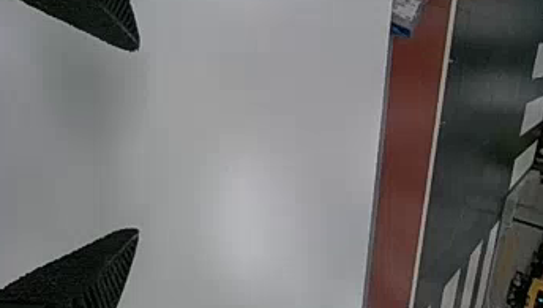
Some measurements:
The point at <412, 149> lies at roughly 257.5 centimeters from the camera.
The z-distance from the camera to the point at <461, 95> is 309.5 centimeters.
From where the picture was taken, the point at <284, 95> is about 34.0 centimeters away.
Measured from the camera, the point at <272, 68> is 31.9 centimeters away.
Seen from the camera, the point at <542, 292> lies at a depth of 721.7 centimeters.
